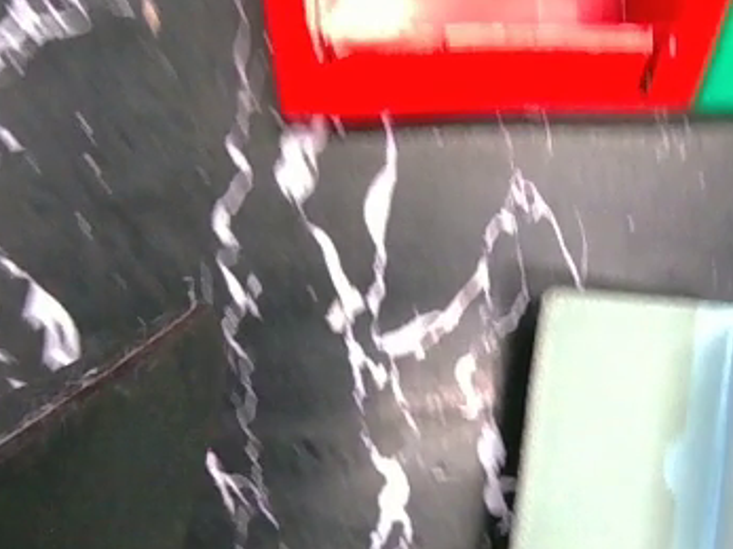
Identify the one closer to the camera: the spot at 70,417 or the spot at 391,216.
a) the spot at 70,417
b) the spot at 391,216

a) the spot at 70,417

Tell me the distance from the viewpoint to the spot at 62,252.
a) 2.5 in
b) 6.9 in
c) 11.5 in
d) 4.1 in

c) 11.5 in

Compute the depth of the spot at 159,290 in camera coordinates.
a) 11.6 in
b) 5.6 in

a) 11.6 in

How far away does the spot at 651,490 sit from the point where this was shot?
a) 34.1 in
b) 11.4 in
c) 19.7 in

b) 11.4 in

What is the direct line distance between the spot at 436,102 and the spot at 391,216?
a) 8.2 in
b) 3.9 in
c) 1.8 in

c) 1.8 in

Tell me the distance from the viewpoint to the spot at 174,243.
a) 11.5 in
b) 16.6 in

a) 11.5 in

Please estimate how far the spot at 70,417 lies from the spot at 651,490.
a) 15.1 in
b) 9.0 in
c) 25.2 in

b) 9.0 in

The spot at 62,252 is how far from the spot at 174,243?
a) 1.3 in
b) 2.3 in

a) 1.3 in

